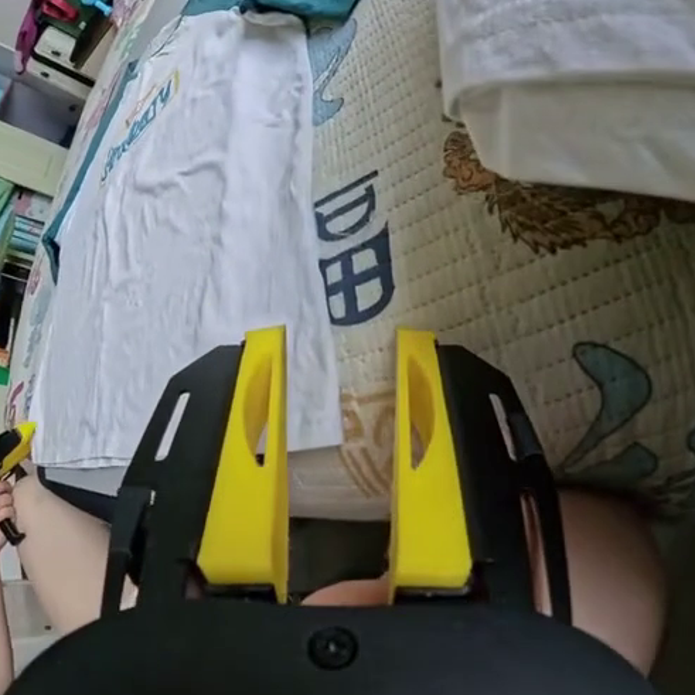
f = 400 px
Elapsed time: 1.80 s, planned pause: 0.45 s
**So how far away from us is the spot at pixel (x=459, y=333) in this picture? Use meters. Number only.**
0.196

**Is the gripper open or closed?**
The gripper is open, with a gap between its two jaws.

**closer to camera: the spot at (x=184, y=244) or the spot at pixel (x=582, y=200)?**
spot at pixel (x=582, y=200)

**What's the depth of the spot at pixel (x=673, y=145) in this frame? Use meters. Number only.**
0.062

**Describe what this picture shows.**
A black gripper with yellow fingers is held over a bed with a patterned quilted cover, where a white shirt with teal sleeves is laid out beside some other white fabric.

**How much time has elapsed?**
The elapsed time is 1.80 s.

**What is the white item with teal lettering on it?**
A T-shirt

